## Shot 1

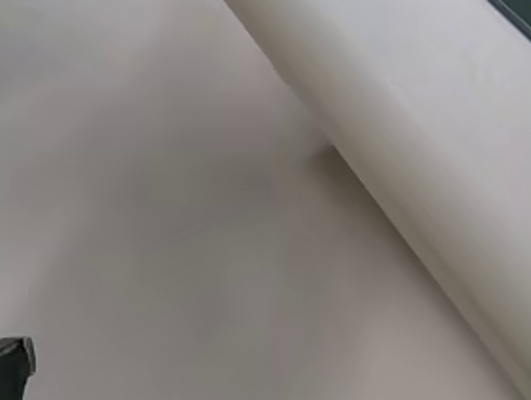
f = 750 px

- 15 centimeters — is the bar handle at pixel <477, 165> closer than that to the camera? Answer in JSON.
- {"answer": true}
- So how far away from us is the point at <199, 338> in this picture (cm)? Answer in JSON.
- {"answer_cm": 18.7}
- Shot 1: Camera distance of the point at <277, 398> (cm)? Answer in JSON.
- {"answer_cm": 18.0}
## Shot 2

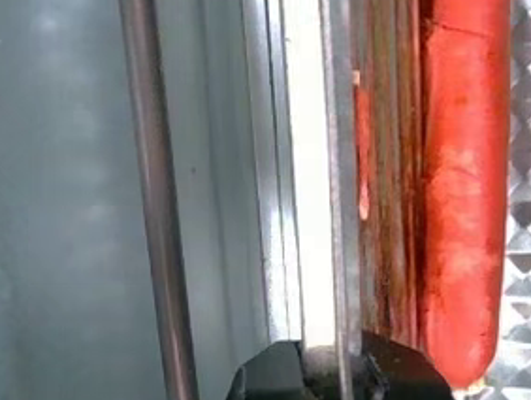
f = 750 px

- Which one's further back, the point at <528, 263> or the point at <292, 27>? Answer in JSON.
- {"answer": "point at <528, 263>"}
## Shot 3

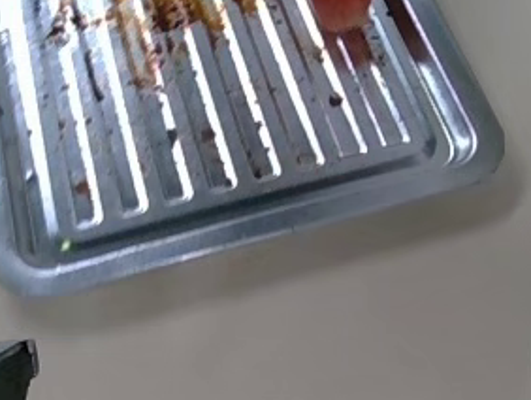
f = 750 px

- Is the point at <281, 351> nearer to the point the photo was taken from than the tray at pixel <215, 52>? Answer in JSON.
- {"answer": true}
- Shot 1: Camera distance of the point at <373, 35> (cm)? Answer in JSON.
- {"answer_cm": 10.2}
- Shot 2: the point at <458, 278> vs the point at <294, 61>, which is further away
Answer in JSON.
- {"answer": "point at <458, 278>"}
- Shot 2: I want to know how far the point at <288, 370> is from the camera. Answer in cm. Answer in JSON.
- {"answer_cm": 7.9}
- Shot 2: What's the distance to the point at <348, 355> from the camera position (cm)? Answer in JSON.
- {"answer_cm": 7.6}
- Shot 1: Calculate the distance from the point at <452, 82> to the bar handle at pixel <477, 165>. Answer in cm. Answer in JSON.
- {"answer_cm": 1.3}
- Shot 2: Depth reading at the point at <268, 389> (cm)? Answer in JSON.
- {"answer_cm": 7.5}
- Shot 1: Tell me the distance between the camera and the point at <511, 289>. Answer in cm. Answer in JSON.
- {"answer_cm": 7.8}
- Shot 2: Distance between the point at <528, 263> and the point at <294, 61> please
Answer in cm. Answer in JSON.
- {"answer_cm": 19.0}
